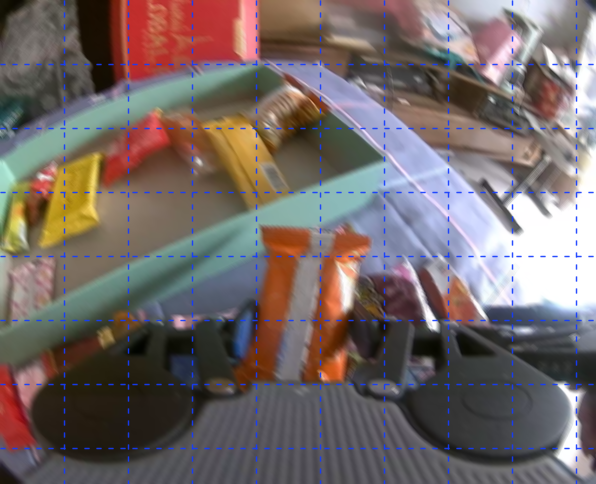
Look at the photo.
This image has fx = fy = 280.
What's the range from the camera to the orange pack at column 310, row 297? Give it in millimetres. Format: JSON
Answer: {"estimate_mm": 118}
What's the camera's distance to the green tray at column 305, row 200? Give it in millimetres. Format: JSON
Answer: {"estimate_mm": 204}
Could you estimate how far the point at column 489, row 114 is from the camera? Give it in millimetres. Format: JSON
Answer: {"estimate_mm": 953}
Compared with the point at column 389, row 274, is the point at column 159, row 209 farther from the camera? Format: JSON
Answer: {"estimate": true}
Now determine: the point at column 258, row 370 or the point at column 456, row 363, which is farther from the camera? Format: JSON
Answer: {"estimate": "point at column 258, row 370"}
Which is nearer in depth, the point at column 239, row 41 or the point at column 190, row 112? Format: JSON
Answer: {"estimate": "point at column 190, row 112"}
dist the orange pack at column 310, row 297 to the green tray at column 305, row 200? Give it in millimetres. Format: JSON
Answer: {"estimate_mm": 101}
